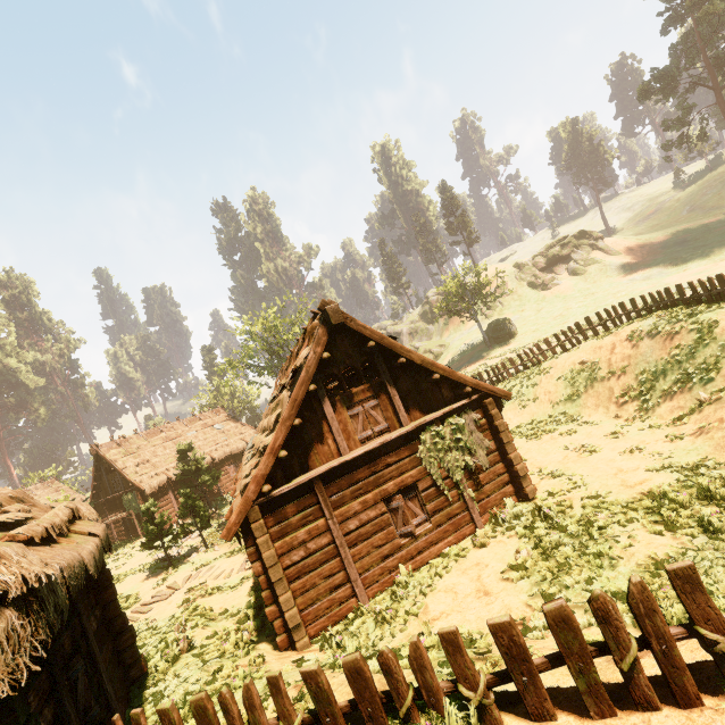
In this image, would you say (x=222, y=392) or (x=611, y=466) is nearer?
(x=611, y=466)

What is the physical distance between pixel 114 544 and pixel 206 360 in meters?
46.6

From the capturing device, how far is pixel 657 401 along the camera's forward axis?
1399 centimetres

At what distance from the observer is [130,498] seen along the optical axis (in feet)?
90.5

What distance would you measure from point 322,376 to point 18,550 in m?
7.09

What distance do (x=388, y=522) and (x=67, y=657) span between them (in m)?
6.96

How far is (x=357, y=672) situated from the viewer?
4.44 m

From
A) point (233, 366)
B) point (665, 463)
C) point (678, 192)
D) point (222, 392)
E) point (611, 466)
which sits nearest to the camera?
point (665, 463)

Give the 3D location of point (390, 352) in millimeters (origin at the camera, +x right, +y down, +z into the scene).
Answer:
(879, -307, 11492)

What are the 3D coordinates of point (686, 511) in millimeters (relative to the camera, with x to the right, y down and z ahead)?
(7353, 3386, 8243)

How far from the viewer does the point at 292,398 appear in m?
9.76

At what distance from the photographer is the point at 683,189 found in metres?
67.4

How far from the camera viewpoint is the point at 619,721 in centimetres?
370

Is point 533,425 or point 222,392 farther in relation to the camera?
point 222,392

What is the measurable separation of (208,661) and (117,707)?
194 centimetres

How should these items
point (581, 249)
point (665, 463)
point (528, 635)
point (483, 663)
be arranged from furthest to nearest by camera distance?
point (581, 249)
point (665, 463)
point (528, 635)
point (483, 663)

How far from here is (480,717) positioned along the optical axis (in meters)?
4.06

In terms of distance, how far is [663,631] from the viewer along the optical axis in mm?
3631

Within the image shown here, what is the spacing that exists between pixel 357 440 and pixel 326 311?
12.6ft

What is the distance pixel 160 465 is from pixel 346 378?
841 inches

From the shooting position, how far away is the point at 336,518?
9727 millimetres

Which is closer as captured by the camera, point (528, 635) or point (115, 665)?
point (528, 635)

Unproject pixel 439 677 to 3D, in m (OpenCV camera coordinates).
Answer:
(1.04, 4.26, 4.92)
